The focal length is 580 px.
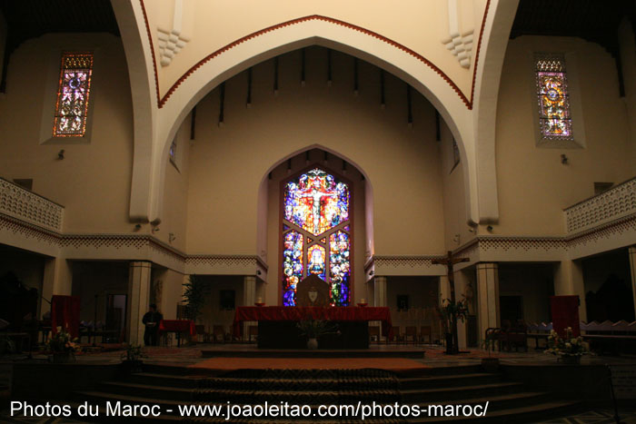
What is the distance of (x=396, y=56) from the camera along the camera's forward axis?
15.6 metres

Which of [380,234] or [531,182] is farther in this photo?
[380,234]

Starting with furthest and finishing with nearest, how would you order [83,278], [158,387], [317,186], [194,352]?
1. [317,186]
2. [83,278]
3. [194,352]
4. [158,387]

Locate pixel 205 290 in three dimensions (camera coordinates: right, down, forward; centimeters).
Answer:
(-378, 263, 1950)

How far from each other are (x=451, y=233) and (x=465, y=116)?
4.23m

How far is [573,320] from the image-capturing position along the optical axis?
433 inches

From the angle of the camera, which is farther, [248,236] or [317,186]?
[317,186]

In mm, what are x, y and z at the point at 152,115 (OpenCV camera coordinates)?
(-4222, -2452, 14758)

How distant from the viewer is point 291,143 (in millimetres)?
19516

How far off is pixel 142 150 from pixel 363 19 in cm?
688

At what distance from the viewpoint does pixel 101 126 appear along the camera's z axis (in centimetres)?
1539

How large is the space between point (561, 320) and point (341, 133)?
34.3ft

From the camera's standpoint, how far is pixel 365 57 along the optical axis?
16.0m

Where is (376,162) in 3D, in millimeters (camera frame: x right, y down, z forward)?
(1965, -1645, 19438)

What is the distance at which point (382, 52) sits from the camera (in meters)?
15.6

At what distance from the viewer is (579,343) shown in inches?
346

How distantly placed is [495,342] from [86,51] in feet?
44.1

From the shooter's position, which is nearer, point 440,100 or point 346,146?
point 440,100

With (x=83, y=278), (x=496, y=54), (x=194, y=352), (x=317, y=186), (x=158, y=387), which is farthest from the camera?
(x=317, y=186)

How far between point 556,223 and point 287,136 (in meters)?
8.98

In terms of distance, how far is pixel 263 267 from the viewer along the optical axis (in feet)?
67.0

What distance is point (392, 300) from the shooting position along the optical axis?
19844 millimetres

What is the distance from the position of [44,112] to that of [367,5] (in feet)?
30.2
